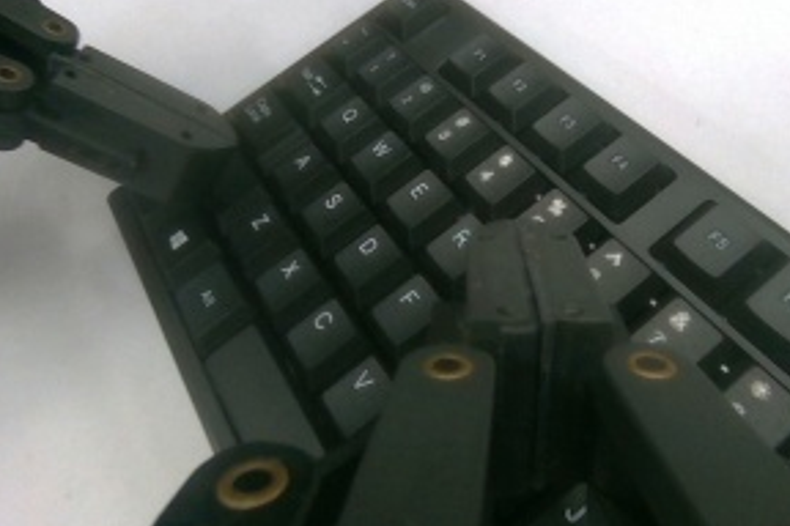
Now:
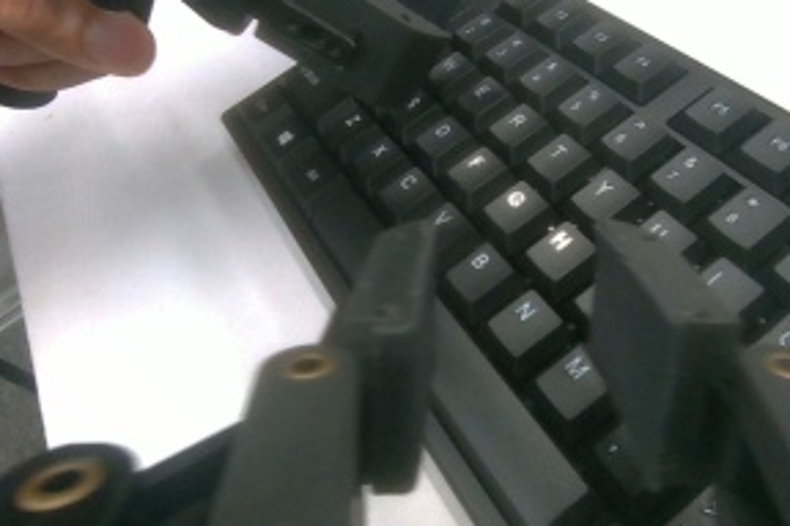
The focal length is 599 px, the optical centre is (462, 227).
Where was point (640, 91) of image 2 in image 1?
[617, 204]
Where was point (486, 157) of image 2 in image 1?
[422, 291]
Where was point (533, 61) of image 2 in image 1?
[484, 148]
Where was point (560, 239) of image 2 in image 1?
hidden
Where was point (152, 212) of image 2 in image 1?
[26, 316]
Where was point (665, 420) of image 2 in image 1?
on the gripper
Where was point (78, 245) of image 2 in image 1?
out of view
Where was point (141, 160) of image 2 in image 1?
[18, 241]
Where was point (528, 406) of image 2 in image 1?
out of view
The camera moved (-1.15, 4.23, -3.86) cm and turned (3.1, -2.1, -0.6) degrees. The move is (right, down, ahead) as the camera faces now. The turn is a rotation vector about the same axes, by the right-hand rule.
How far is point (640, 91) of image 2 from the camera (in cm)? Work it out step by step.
In image 1: (617, 204)
Lens distortion: small
With the camera's turn undone = (617, 204) rotated by (-3.1, 2.1, 0.6) degrees = (641, 238)
Disparity in y = 238 - 91 = 147 px
Pixels from centre = 238 - 227 = 11 px
Depth = (focal length · move down - pixels from centre · move ahead) / disparity = (599 · 4.23 - 11 · (-3.86)) / 147 = (2533.77 - (-42.46)) / 147 = 2576.23 / 147 = 17.5 cm
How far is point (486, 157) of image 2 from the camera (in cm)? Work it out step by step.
In image 1: (422, 291)
Lens distortion: small
With the camera's turn undone = (422, 291) rotated by (-3.1, 2.1, 0.6) degrees = (443, 324)
Disparity in y = 324 - 157 = 167 px
Pixels from centre = 324 - 227 = 97 px
Depth = (focal length · move down - pixels from centre · move ahead) / disparity = (599 · 4.23 - 97 · (-3.86)) / 167 = (2533.77 - (-374.42)) / 167 = 2908.19 / 167 = 17.4 cm
